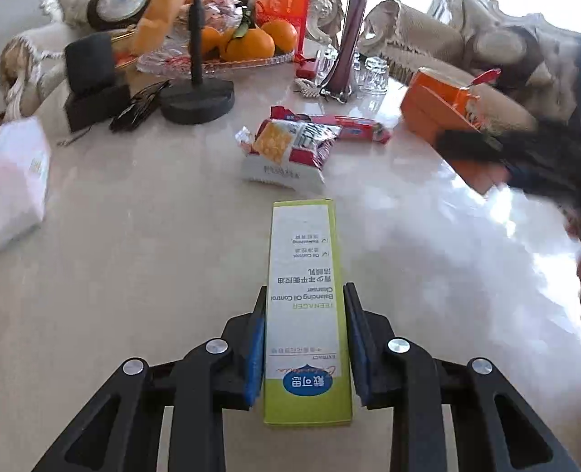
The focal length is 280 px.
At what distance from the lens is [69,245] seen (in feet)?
0.532

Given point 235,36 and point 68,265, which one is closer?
point 68,265

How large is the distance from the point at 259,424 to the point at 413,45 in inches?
56.10

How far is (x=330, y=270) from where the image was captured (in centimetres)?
10.8

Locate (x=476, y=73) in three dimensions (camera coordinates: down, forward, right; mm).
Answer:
(-782, 947, 888)

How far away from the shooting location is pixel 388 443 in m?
0.103

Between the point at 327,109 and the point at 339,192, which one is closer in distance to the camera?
the point at 339,192

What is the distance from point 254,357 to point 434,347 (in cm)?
11.7

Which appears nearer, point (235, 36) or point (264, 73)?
point (235, 36)

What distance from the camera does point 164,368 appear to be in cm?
7.4

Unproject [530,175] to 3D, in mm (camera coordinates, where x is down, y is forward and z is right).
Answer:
(-30, 98, 120)

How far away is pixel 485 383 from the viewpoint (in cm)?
5.4

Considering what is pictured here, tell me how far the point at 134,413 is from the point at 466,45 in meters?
1.665

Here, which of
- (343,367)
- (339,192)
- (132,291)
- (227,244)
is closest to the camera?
(343,367)

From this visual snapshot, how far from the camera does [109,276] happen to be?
15.2 centimetres

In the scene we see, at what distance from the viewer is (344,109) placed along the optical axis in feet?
1.145

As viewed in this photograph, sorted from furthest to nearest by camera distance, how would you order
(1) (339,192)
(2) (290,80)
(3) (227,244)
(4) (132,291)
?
(2) (290,80) → (1) (339,192) → (3) (227,244) → (4) (132,291)

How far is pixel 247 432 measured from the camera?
105mm

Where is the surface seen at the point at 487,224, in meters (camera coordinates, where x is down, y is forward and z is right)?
(-0.010, 0.220, 0.190)

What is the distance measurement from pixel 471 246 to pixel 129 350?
0.839 feet

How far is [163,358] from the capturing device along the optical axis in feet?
0.411

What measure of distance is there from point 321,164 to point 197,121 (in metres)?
0.165

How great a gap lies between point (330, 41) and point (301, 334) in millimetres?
1341
